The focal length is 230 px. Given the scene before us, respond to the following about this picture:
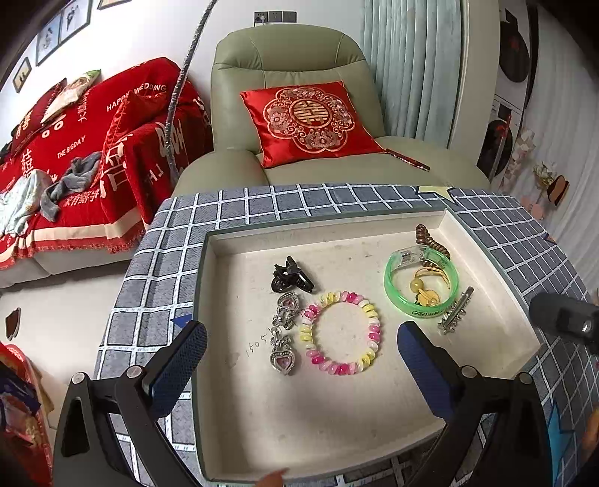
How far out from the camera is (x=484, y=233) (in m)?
0.28

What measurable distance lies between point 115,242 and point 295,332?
0.78m

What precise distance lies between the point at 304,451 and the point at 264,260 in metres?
0.17

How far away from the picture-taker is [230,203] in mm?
313

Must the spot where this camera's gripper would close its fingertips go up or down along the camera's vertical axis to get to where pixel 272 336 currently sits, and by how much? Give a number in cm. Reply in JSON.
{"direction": "down", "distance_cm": 2.7}

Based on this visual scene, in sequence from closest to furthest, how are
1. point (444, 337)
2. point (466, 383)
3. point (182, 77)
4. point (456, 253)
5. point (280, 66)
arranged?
point (466, 383) → point (444, 337) → point (456, 253) → point (182, 77) → point (280, 66)

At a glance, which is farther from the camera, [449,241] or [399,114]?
[399,114]

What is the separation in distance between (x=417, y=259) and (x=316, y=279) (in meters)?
0.11

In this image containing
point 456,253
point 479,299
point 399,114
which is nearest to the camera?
point 479,299

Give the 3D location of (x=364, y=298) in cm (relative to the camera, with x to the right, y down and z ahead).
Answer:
(5.3, 3.6, 19.0)

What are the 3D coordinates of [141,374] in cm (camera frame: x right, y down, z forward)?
(-5.8, 4.3, 6.0)

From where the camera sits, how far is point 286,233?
232 millimetres

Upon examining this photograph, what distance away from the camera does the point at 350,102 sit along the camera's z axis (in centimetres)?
75.4

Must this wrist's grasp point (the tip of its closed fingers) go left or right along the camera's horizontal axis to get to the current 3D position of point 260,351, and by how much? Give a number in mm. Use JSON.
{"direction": "left", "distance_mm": 31}

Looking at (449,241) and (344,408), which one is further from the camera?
(449,241)

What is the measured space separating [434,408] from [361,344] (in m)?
0.10

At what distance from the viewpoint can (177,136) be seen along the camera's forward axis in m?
0.78

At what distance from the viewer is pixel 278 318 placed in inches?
6.96

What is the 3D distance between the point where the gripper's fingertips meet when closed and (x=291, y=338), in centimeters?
4.9

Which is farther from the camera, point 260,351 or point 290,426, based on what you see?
point 260,351

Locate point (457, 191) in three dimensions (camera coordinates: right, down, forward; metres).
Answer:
(0.295, -0.122, 0.356)

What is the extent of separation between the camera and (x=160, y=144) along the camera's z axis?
0.63 m

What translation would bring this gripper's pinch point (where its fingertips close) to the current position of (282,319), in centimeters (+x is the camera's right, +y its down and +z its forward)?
(-1.5, 1.5, 4.6)

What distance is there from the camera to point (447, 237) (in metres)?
0.26

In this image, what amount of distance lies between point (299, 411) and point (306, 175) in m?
0.56

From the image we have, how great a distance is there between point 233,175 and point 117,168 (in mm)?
402

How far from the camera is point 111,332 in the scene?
0.16 meters
